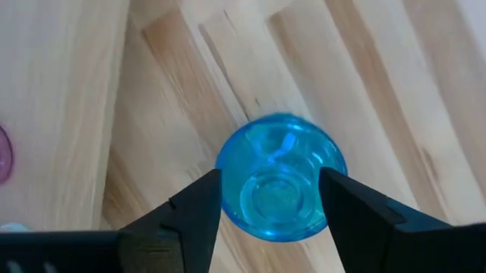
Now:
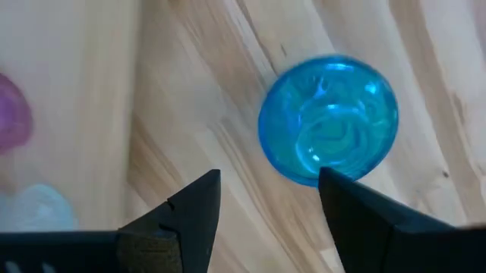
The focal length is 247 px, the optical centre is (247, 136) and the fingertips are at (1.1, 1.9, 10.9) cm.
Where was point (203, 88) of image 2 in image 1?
[181, 133]
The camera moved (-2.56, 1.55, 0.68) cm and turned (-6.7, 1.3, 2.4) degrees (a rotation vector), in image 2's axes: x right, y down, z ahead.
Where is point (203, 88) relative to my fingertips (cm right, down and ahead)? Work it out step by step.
In image 1: (181, 133)
Lens distortion: small
Corrected for the turn = (181, 133) rotated by (6.7, -1.3, -2.4) degrees = (174, 107)
Shift in x = 174 - 203 = -29 px
Pixels from centre = 174 - 247 = -73 px
Depth = (focal length * move right - pixels from centre * move ahead) / shift = (247 * (-2.56) - (-73) * 0.68) / (-29) = (-632.32 - (-49.64)) / (-29) = -582.68 / (-29) = 20.1 cm
Right of the camera = (x - centre x) * depth / focal length = (203 - 247) * 20.1 / 247 = -3.6 cm
Down from the camera = (y - centre y) * depth / focal length = (88 - 136) * 20.1 / 247 = -3.9 cm
From the fingertips = (right, down, depth) - fingertips = (-3.6, -3.9, 20.1) - (1.1, 1.9, 10.9) = (-4.7, -5.8, 9.2) cm
If I closed now, would that point be between the fingertips? no
